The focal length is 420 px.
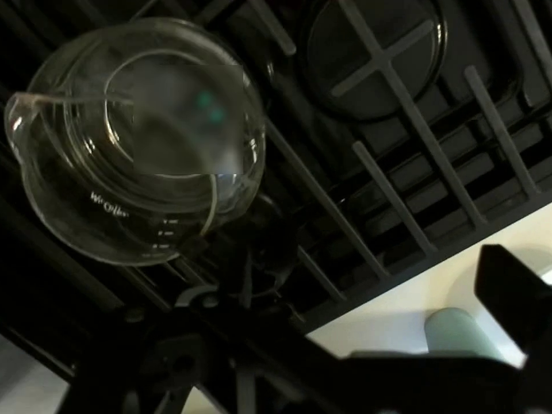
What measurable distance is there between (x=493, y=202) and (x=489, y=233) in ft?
0.098

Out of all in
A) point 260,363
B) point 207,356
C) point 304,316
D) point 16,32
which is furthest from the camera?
point 304,316

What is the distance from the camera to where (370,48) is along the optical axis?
0.318 meters

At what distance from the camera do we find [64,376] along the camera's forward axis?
0.378m

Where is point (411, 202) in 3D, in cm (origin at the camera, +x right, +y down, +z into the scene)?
(13.3, -0.4, 41.2)

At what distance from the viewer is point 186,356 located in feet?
0.374

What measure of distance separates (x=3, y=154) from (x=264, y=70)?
9.71 inches

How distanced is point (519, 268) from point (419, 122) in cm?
22.8

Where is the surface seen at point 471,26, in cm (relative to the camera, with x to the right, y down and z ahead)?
(16.3, -15.0, 34.9)

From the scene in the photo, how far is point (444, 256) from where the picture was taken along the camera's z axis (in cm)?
39.6

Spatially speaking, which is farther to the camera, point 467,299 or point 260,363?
point 467,299

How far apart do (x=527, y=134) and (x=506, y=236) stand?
10.6 cm

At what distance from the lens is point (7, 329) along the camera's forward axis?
365 mm

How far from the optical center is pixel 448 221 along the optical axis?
40.0 centimetres

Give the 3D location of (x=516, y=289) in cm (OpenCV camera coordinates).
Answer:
(7.6, 2.6, 13.1)

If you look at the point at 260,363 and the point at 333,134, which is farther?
the point at 333,134

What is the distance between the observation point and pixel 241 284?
0.129m

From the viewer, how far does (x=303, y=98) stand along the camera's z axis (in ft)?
1.204

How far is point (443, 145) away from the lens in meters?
0.394

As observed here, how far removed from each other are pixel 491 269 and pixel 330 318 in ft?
0.974

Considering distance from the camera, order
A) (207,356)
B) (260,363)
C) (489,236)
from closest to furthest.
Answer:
(260,363)
(207,356)
(489,236)

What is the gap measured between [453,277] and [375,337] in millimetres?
113

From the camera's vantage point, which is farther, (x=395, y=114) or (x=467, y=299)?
(x=467, y=299)
